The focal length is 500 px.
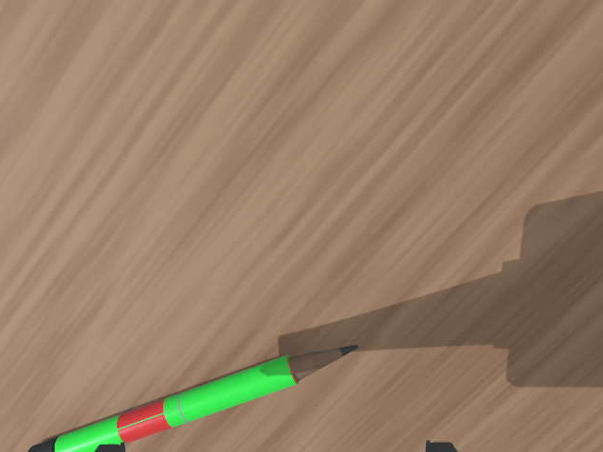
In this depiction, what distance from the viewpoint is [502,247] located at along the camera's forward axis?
0.460 feet

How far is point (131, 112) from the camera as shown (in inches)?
4.93

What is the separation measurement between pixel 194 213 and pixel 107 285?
3.3 centimetres

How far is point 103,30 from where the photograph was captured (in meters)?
0.119

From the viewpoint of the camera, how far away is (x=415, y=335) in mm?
148

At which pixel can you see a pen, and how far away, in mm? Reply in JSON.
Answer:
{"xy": [195, 402], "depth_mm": 143}

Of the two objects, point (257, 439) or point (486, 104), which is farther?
point (257, 439)

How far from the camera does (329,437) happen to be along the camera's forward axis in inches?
6.20

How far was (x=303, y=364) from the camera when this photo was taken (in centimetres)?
14.1

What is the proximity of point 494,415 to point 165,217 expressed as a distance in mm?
116

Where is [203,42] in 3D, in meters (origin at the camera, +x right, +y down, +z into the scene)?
(-0.024, -0.044, 0.121)

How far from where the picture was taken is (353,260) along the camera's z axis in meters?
0.140

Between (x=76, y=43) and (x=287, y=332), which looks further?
(x=287, y=332)

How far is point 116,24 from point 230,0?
0.028 meters

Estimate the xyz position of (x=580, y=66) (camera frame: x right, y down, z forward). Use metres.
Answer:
(0.069, -0.039, 0.126)

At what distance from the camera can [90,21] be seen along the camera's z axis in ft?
0.389

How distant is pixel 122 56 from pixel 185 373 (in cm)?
9.0
